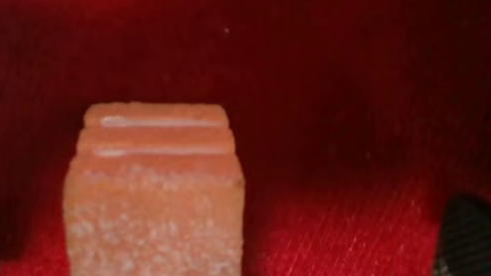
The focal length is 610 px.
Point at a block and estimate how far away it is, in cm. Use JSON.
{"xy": [154, 190], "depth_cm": 9.5}
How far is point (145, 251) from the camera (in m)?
0.098
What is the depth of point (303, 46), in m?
0.119
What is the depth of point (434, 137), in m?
0.127
